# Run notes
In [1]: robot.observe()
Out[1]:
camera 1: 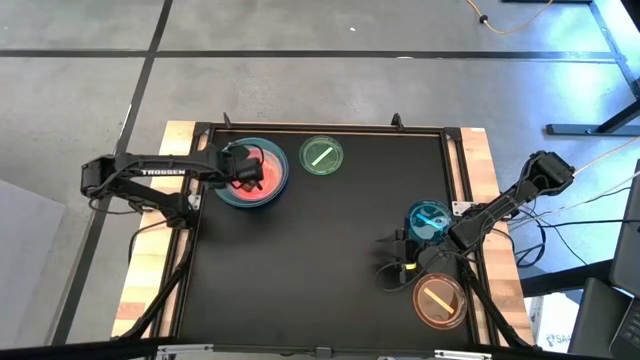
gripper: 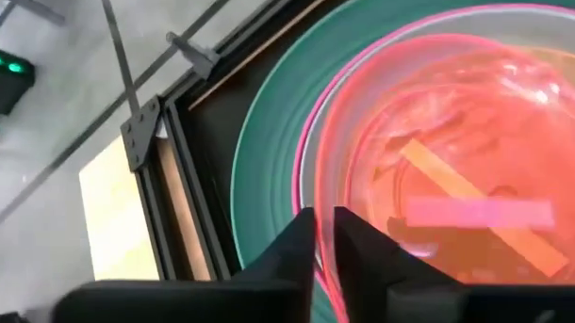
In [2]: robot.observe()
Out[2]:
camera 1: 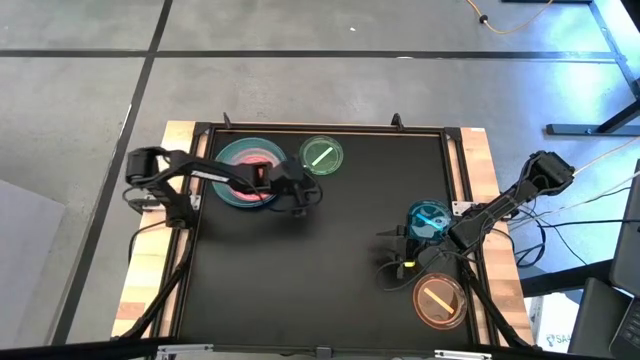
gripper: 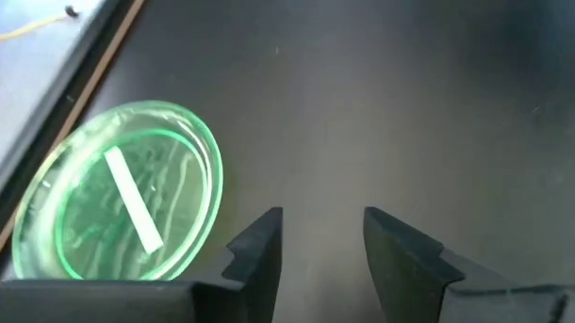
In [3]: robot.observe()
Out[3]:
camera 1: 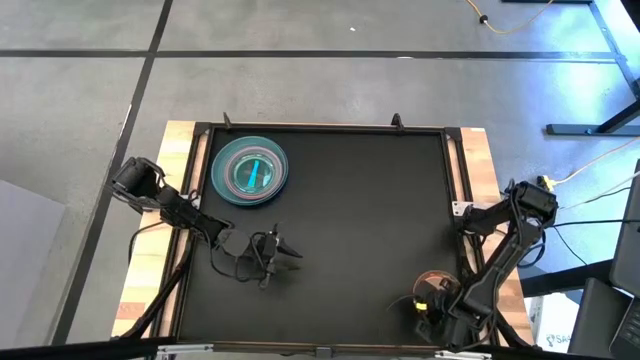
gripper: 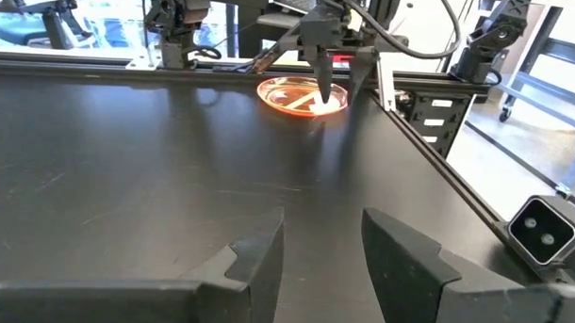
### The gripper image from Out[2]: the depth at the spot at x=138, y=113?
26.0 cm.

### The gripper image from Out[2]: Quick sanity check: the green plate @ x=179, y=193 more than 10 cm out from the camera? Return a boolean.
True

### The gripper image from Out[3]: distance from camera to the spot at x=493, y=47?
61.8 cm.

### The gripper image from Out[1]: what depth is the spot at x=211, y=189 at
28.8 cm.

